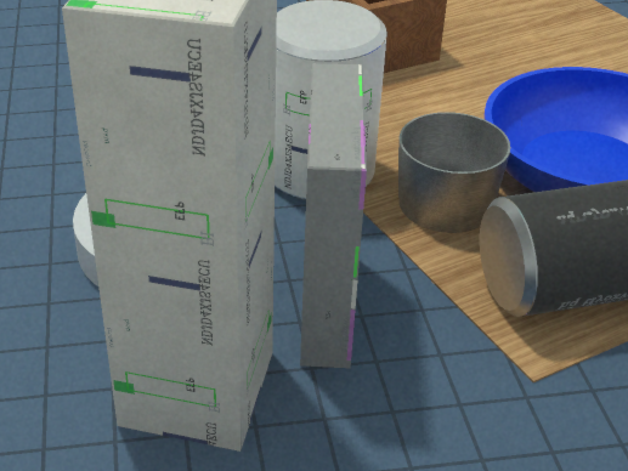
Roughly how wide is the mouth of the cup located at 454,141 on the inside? 2.5 inches
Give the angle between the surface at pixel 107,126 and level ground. 90 deg
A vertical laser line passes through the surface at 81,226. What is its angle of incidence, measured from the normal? 1 deg
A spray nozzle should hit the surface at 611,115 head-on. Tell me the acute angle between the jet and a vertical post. 40 deg
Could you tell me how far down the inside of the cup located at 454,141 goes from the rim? 1.6 inches
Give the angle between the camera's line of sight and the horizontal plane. 39 deg
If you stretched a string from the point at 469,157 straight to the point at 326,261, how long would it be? 8.0 inches
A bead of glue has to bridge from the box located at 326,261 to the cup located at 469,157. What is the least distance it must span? 1.8 inches
